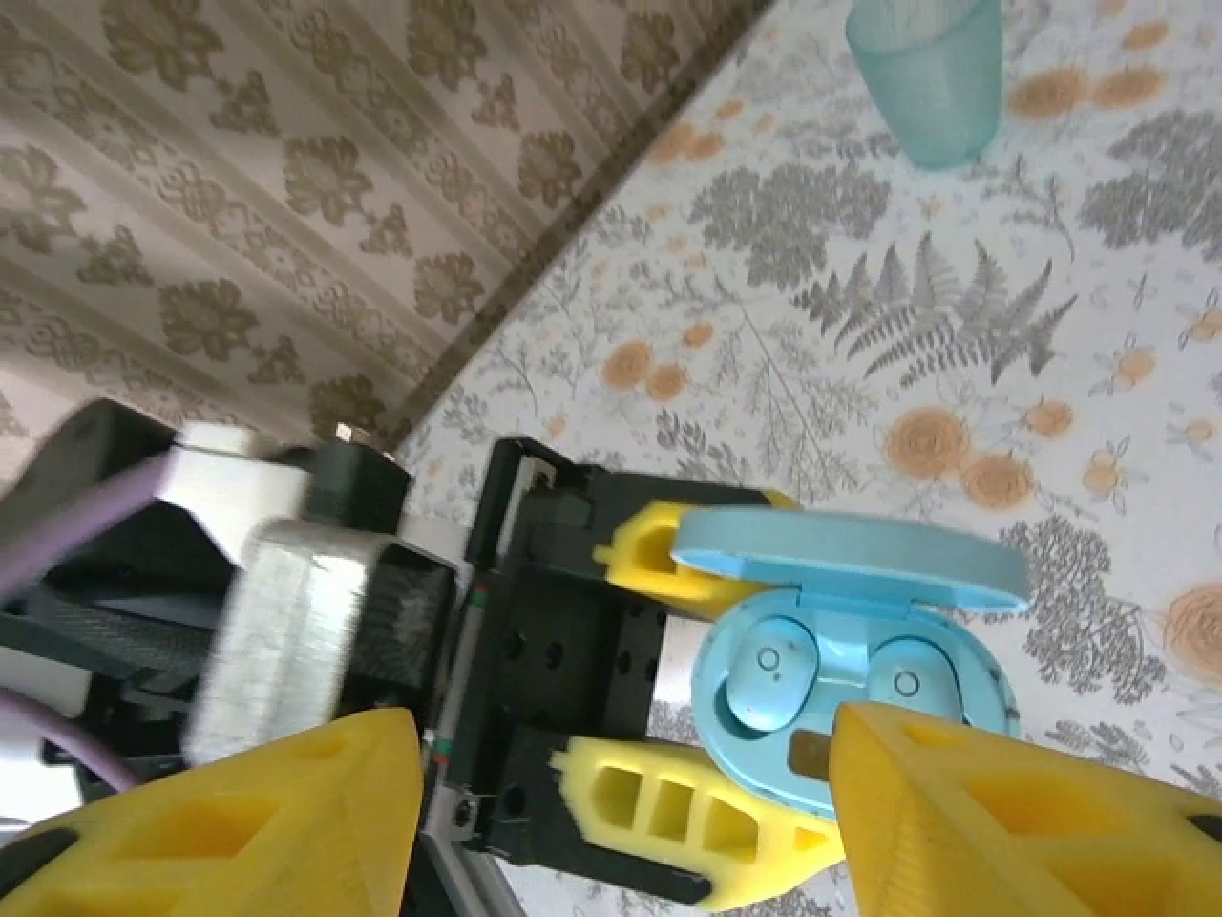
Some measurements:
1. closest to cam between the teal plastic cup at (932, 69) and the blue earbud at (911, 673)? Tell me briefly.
Pretty sure it's the blue earbud.
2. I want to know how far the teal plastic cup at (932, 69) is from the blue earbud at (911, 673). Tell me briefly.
Estimated: 14.7 inches.
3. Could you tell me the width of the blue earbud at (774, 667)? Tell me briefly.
Somewhere near 0.6 inches.
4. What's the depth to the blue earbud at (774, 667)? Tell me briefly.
Approximately 5.6 inches.
